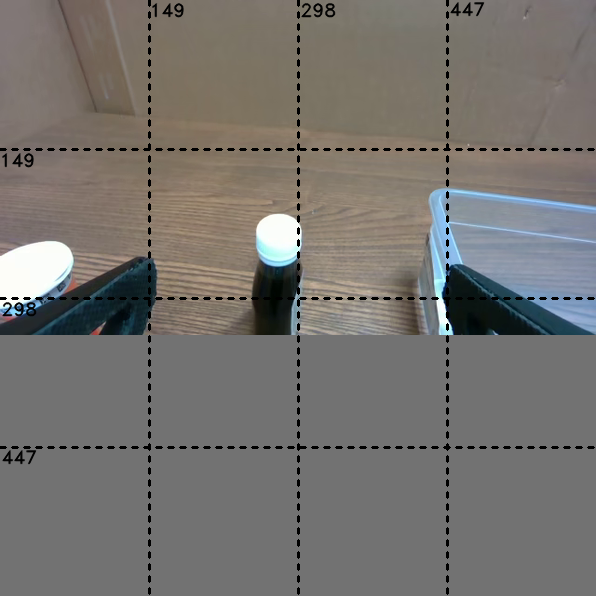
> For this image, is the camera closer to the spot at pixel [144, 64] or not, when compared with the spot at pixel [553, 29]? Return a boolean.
false
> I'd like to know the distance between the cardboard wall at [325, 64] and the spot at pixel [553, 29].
about 369 millimeters
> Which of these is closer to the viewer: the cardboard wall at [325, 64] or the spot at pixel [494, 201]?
the spot at pixel [494, 201]
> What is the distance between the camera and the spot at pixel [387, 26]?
about 503 millimeters
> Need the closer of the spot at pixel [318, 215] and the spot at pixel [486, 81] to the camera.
the spot at pixel [318, 215]
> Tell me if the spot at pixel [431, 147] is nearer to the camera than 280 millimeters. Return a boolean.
false
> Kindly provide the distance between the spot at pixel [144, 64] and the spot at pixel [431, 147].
about 569 millimeters
